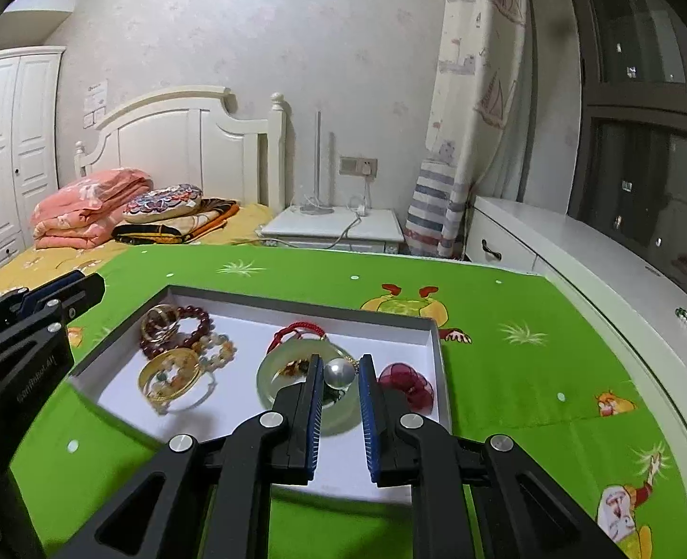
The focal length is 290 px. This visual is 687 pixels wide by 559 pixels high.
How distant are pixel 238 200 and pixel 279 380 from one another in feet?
4.14

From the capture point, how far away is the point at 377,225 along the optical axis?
1.13m

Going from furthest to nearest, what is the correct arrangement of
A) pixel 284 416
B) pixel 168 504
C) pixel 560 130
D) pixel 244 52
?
pixel 244 52, pixel 560 130, pixel 284 416, pixel 168 504

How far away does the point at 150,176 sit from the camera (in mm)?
1313

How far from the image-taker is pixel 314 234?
40.71 inches

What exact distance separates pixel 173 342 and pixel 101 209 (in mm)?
1237

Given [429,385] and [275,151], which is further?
[275,151]

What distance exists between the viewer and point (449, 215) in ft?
2.81

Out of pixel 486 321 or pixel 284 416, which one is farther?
pixel 486 321

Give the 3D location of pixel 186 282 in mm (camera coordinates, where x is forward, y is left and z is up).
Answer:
(360, 214, -3)

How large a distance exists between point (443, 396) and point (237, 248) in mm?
399

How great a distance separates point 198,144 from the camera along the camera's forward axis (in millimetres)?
1238

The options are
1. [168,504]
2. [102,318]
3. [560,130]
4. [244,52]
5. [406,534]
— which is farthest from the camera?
[244,52]

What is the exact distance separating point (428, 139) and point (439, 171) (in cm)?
15.1

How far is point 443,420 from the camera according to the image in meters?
0.17

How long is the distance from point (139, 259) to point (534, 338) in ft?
1.99

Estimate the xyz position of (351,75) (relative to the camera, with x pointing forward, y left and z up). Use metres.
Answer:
(1.086, -0.037, 0.922)

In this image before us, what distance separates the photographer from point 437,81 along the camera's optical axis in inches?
35.84

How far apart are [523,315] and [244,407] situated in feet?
1.10

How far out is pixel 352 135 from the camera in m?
1.23

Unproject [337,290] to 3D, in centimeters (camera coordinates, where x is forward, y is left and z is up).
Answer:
(35.9, 0.7, -1.4)

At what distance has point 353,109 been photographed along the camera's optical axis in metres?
1.17

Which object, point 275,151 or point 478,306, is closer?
point 478,306
